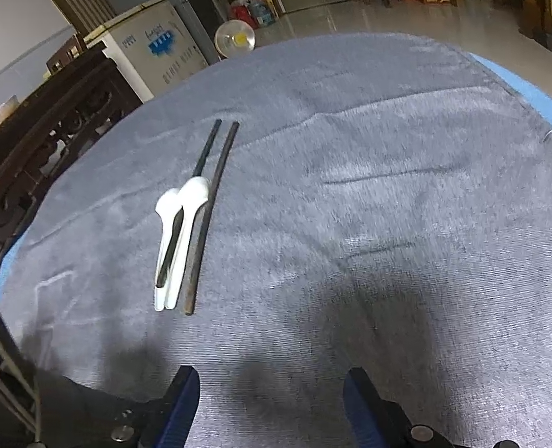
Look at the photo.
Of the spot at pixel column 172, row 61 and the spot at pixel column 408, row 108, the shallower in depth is the spot at pixel column 408, row 108.
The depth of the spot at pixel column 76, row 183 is 472 mm.
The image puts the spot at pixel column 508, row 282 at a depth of 144 mm.
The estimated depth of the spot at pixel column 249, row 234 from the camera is 234 mm.
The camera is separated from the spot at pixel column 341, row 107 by 309 mm.
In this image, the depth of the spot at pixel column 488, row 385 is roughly 115 mm.
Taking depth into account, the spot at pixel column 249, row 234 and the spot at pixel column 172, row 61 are 2077 mm apart.
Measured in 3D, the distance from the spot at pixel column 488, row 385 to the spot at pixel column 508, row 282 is 62 mm.
